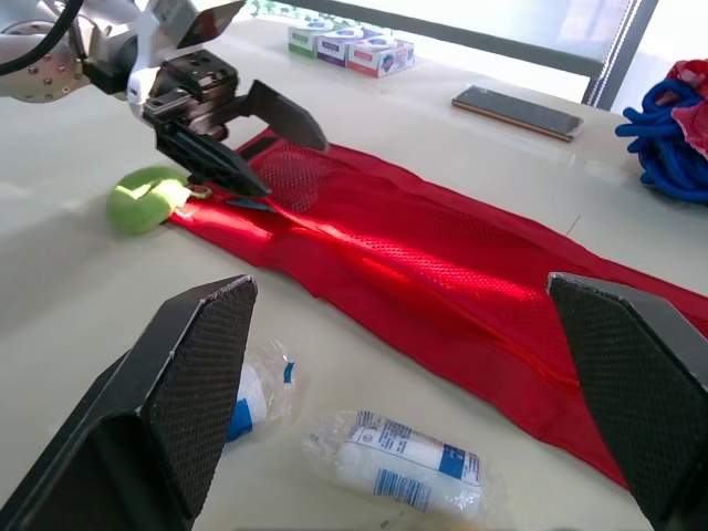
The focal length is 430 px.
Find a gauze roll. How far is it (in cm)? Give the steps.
Position in the image: (362, 450)
Edge pixels: (311, 431), (480, 495)
Apparent size = sqrt((480 - 311)^2 + (495 - 431)^2) = 181 px
Real size ≈ 8.2 cm
Depth = focal length * real size / apparent size = 430 * 8.2 / 181 = 19.5 cm
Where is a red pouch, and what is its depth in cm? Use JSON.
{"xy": [440, 271], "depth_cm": 28.8}
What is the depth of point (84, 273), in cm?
28.4
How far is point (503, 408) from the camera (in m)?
0.221
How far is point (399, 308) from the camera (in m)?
0.263
